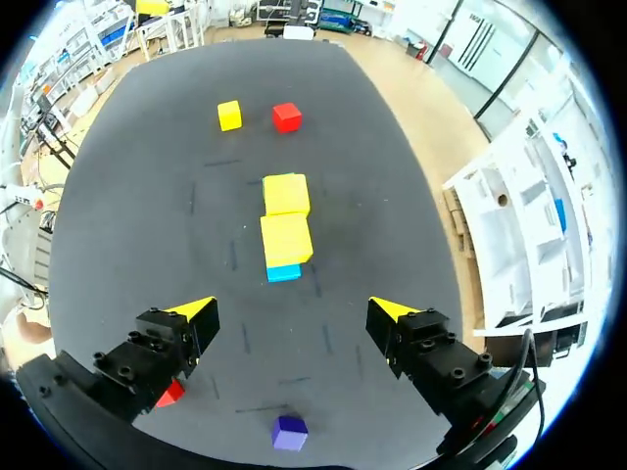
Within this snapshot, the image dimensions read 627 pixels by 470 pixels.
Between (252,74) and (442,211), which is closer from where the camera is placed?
(252,74)

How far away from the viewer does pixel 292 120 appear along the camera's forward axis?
0.862 ft

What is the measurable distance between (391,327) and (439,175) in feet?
5.447

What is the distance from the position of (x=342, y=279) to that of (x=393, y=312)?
0.139m

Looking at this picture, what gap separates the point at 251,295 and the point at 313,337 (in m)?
0.079

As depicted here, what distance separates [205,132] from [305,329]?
0.975 feet

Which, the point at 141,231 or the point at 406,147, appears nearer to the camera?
the point at 141,231

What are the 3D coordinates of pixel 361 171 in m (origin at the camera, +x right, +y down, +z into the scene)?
(0.086, -0.079, 0.274)

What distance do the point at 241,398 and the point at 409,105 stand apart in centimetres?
226.5

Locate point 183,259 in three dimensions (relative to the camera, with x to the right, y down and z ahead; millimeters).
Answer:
(-130, 35, 203)

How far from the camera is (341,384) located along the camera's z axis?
18.0 centimetres

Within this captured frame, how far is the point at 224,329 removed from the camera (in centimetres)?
18.6

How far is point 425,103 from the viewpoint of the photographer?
1644 mm

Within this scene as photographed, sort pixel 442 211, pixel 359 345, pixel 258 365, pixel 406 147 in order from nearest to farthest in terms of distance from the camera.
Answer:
pixel 258 365 → pixel 359 345 → pixel 406 147 → pixel 442 211

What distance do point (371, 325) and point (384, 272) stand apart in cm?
14.6

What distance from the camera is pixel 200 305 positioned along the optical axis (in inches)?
3.41

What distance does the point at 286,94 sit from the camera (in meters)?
0.315

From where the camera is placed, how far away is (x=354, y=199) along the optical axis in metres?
0.257

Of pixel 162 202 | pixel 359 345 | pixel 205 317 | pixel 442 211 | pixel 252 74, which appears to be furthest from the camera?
pixel 442 211

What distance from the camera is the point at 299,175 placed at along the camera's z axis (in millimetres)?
152

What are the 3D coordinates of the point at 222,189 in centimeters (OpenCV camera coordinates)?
(-9.4, -4.7, 23.7)

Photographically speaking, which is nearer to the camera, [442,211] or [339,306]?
[339,306]

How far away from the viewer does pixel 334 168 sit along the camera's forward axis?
269mm
